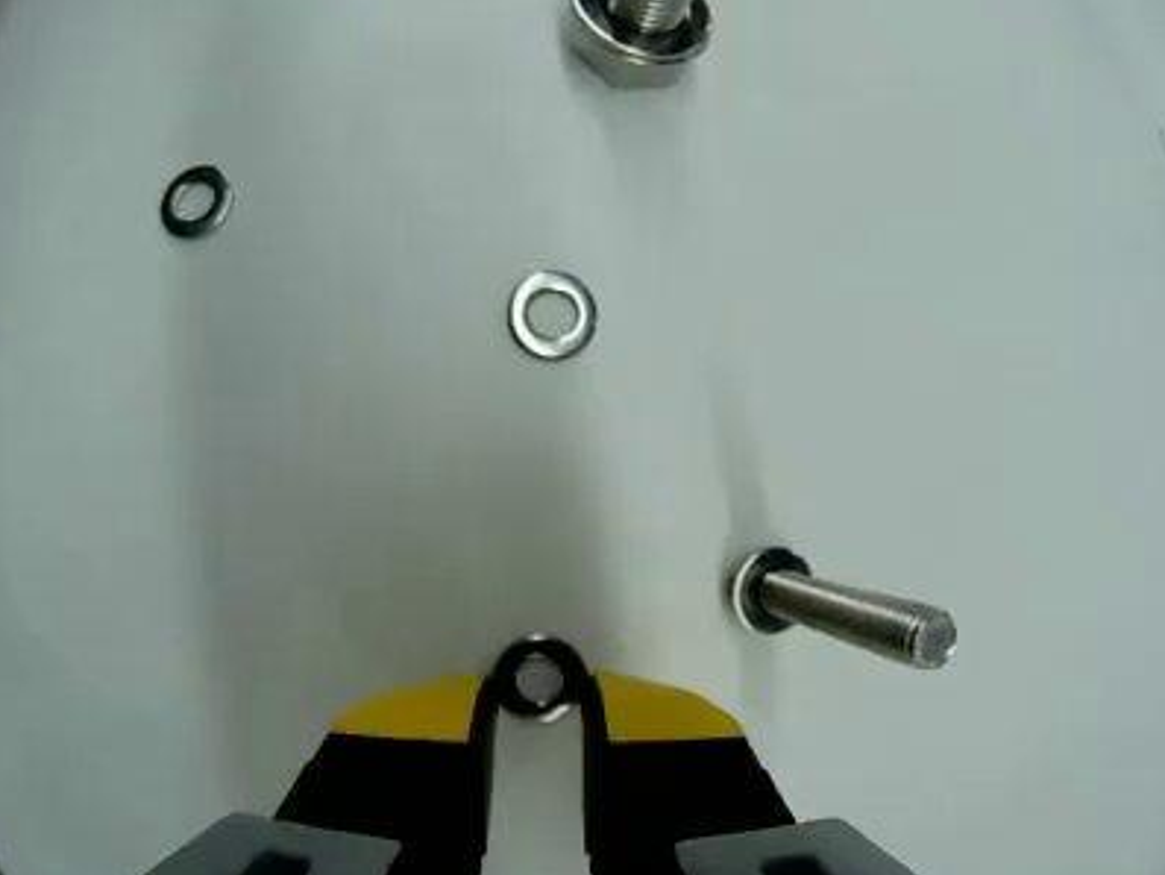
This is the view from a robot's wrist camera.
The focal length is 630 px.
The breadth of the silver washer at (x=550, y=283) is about 0.7 in.
